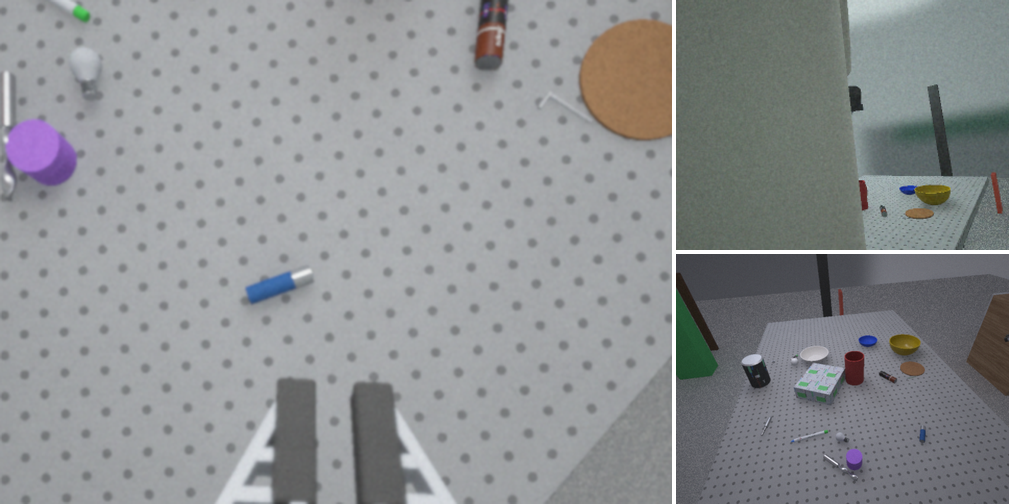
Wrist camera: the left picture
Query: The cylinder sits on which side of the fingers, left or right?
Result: Going by the photo, left.
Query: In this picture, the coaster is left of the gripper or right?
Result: Hmm, right.
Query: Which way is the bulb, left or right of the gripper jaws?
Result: I'd say left.
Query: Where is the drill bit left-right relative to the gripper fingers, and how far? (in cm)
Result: Something like 23.8 cm left.
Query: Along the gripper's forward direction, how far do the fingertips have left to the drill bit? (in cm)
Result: About 33.7 cm, forward only.
